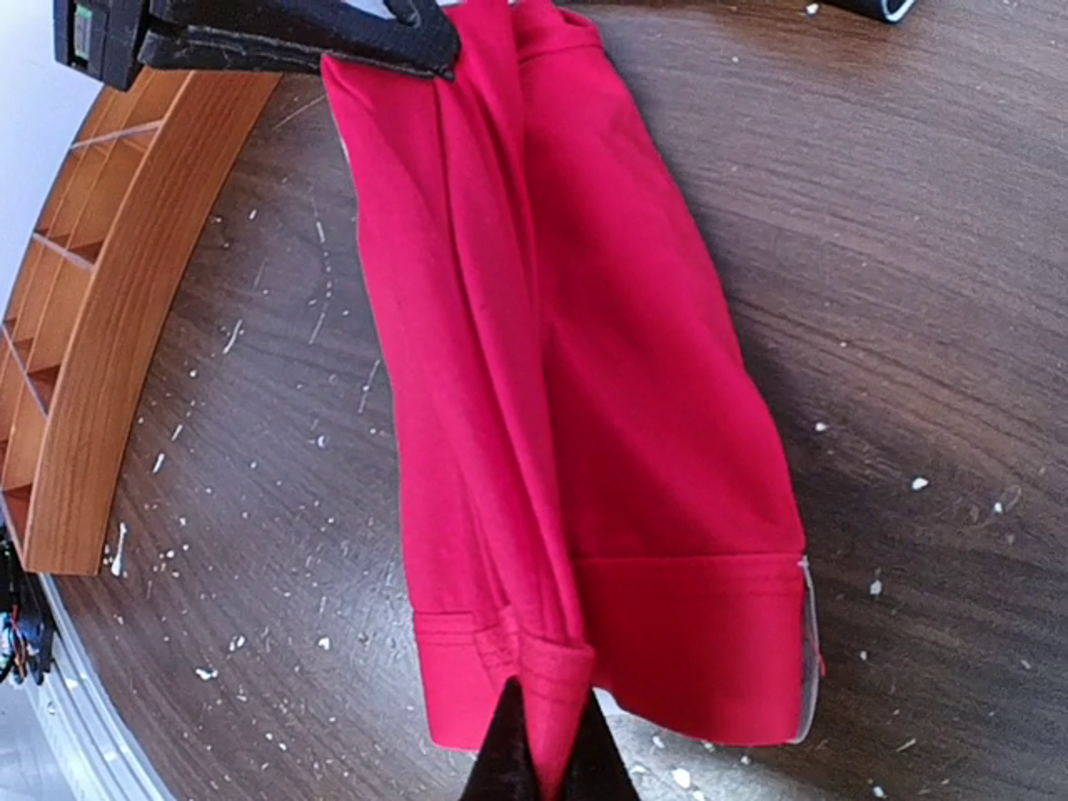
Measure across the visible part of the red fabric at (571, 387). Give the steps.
True size ≈ 8.3 cm
Edges: (395, 417), (741, 360)
Apparent size = sqrt((741 - 395)^2 + (417 - 360)^2) = 351 px
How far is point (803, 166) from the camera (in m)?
0.14
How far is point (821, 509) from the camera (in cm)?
11.8
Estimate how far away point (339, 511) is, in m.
0.18
